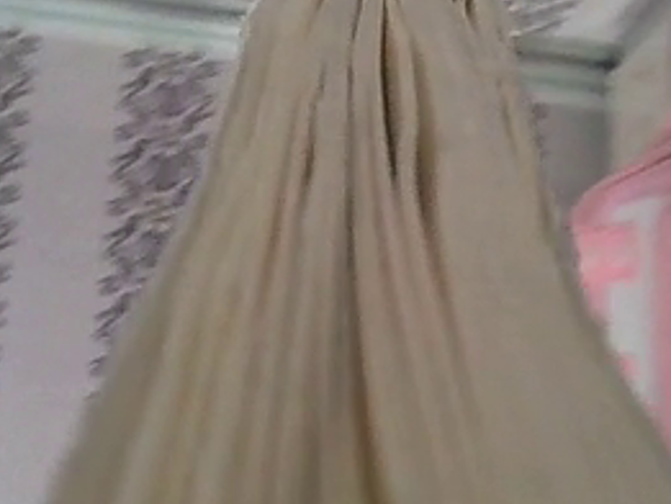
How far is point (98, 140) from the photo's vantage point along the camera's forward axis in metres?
0.77

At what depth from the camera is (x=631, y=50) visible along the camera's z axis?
2.507ft

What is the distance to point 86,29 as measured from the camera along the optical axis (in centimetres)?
79.0

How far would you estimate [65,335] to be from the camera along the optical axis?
2.387 feet

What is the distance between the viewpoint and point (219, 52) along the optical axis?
806mm

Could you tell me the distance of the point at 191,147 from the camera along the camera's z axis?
2.570 feet

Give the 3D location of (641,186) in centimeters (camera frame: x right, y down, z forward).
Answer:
(13.3, -2.8, 43.6)

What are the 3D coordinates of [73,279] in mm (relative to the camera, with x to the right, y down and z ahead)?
(-189, 20, 740)

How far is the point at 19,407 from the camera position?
0.71 metres

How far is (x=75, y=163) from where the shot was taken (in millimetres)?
763

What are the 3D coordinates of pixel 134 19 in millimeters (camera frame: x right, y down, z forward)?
(-151, -175, 786)

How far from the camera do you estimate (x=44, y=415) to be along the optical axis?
71.0 centimetres
